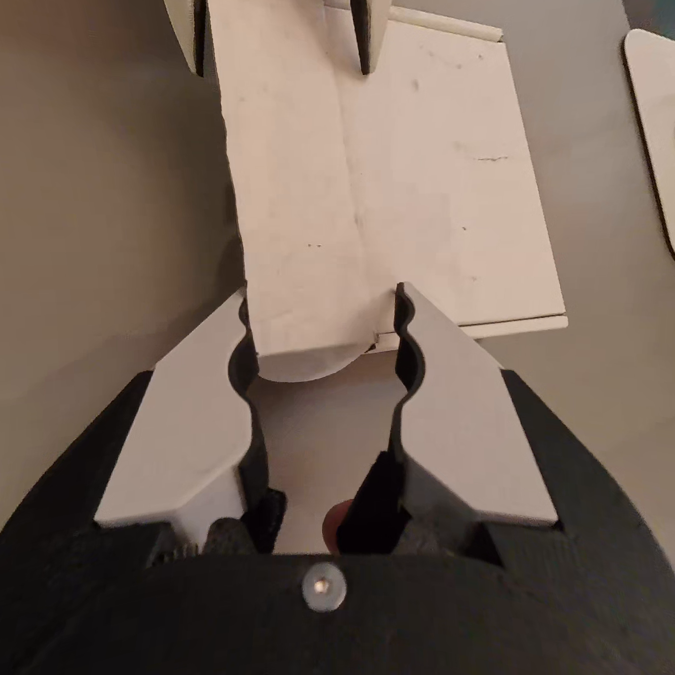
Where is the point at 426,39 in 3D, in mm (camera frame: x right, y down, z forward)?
(42, -141, 175)

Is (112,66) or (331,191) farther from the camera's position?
(112,66)

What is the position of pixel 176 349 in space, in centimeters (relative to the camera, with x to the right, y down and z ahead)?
(-4.1, 0.3, 9.7)

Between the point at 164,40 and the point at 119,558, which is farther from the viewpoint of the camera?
the point at 164,40

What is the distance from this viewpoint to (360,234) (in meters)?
0.148

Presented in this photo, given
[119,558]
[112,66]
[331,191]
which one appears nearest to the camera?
[119,558]

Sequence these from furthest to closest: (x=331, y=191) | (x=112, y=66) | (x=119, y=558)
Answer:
(x=112, y=66), (x=331, y=191), (x=119, y=558)

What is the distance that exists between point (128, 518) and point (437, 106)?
19.3 cm

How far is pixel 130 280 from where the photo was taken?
16.6 centimetres

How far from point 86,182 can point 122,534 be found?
0.165m

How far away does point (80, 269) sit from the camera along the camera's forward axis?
15.9 centimetres

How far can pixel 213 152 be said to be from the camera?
0.187 meters

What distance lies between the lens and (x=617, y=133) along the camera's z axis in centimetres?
31.1

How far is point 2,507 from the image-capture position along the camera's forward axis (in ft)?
0.460

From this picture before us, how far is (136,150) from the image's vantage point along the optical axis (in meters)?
0.173

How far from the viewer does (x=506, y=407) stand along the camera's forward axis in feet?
0.274

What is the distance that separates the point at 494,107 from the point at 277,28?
0.109 meters

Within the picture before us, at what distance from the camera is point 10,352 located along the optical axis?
0.481 feet

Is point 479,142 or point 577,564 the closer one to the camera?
point 577,564

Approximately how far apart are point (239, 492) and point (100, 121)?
185mm

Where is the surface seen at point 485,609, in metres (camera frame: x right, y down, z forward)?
(0.018, 0.034, 0.049)

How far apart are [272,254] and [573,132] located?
0.289m

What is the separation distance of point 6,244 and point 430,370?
174 mm
